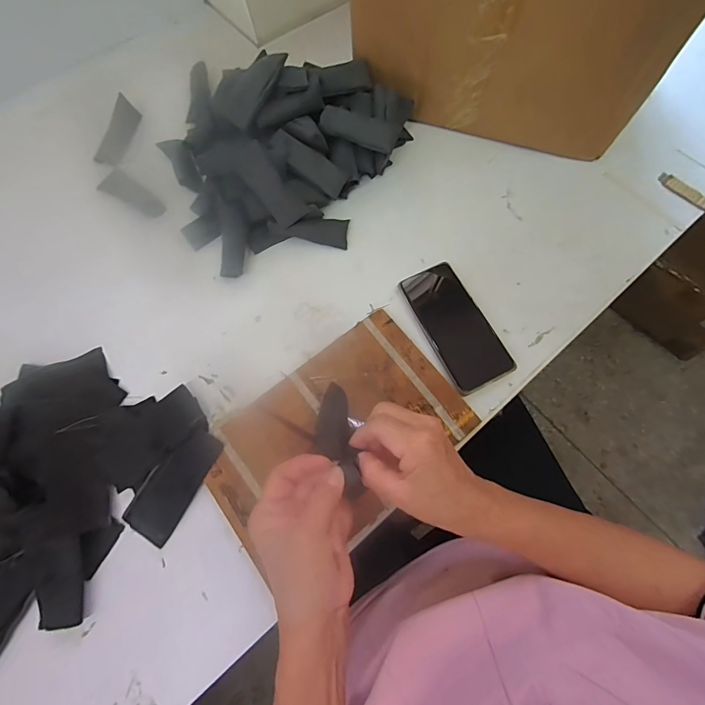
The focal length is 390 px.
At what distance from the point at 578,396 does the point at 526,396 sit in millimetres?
161

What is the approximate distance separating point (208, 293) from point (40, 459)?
24.9 centimetres

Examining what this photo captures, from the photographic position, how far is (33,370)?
1.573 feet

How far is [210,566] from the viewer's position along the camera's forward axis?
415 millimetres

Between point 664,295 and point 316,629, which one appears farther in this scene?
point 664,295

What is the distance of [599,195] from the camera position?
1.718 ft

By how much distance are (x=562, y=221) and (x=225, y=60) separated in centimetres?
61.5

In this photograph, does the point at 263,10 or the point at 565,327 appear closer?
the point at 565,327

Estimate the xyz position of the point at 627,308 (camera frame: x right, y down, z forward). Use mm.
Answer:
(890, -149, 1209)

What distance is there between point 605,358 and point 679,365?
22.3 centimetres

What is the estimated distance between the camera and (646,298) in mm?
1122

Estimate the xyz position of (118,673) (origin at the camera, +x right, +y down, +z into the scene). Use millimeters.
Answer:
(-218, 298, 397)

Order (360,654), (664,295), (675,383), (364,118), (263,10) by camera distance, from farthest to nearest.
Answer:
(675,383) → (664,295) → (263,10) → (364,118) → (360,654)

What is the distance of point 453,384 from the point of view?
0.450m

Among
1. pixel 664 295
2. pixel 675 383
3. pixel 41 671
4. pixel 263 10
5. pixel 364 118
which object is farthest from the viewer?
pixel 675 383

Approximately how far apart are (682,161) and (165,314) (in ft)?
2.542

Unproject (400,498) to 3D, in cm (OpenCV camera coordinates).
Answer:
(3.7, 10.6, 29.6)

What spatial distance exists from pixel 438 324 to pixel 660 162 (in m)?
0.439

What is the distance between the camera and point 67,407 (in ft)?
1.504

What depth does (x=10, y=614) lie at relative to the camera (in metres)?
0.411

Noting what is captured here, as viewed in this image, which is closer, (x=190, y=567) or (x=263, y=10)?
(x=190, y=567)

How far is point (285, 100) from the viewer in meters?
0.472

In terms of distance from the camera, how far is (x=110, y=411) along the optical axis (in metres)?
0.461
